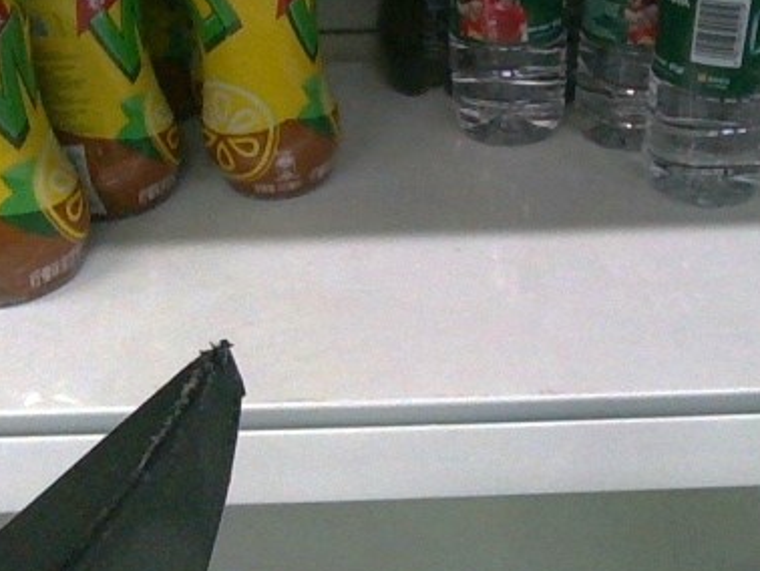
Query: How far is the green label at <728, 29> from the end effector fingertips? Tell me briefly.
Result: The green label at <728, 29> sits 27.6 centimetres from the gripper's fingertips.
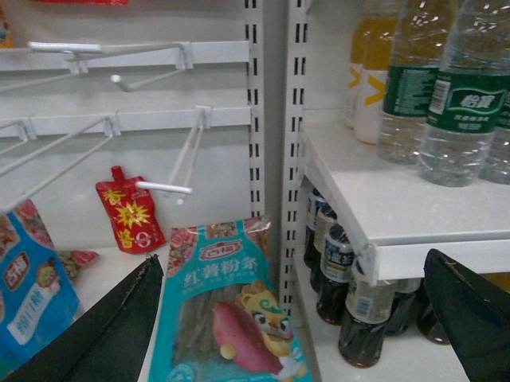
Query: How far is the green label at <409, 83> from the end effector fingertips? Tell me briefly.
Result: The green label at <409, 83> sits 32.8 centimetres from the gripper's fingertips.
